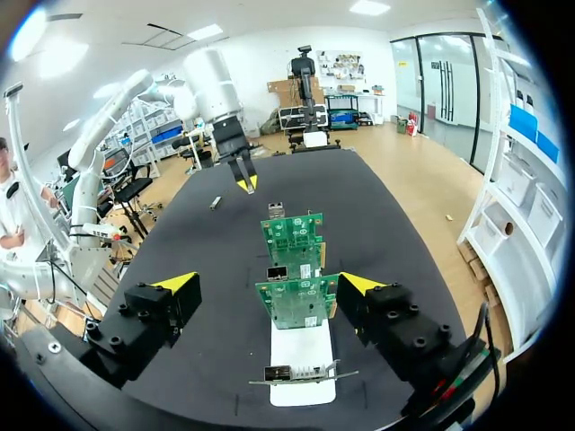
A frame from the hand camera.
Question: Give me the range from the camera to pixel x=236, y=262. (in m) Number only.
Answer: 0.34

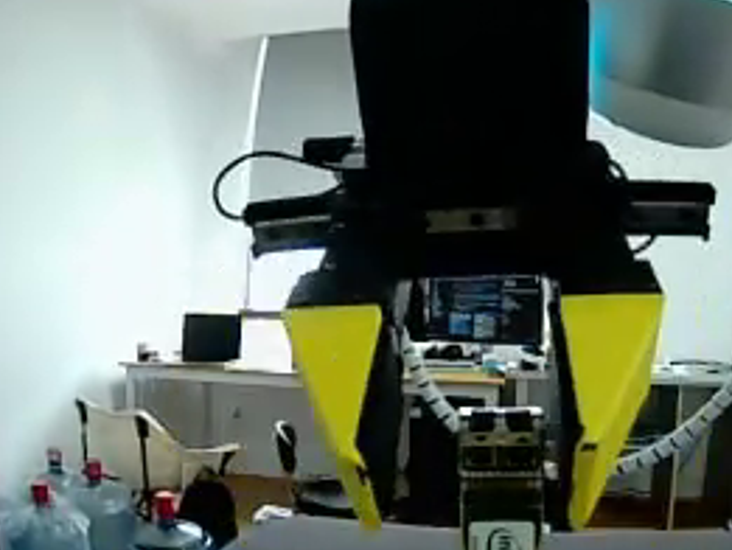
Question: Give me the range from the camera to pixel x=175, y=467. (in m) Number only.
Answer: 1.97

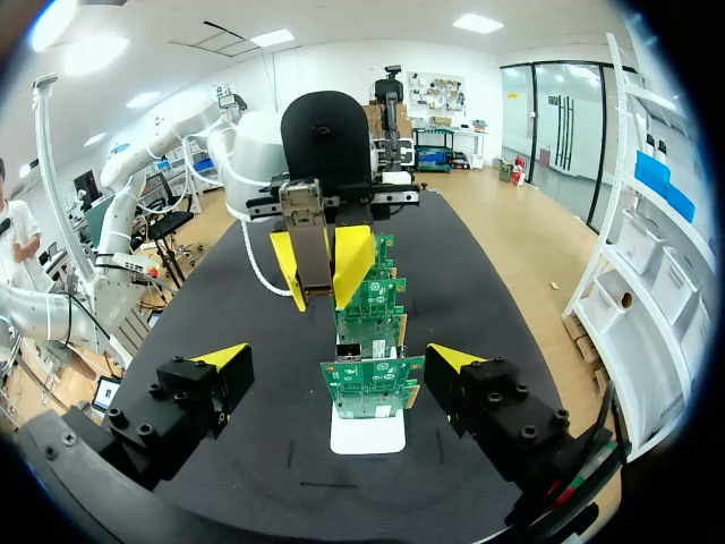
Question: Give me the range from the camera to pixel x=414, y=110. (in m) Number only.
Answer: 3.18

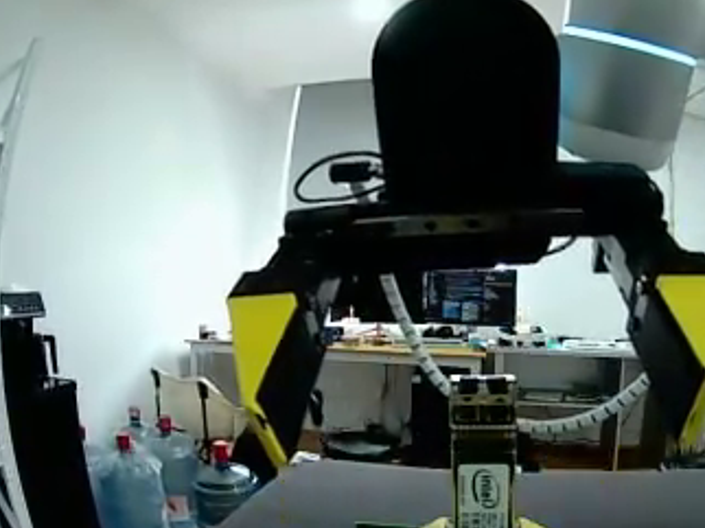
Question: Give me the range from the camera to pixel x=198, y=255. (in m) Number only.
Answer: 2.82

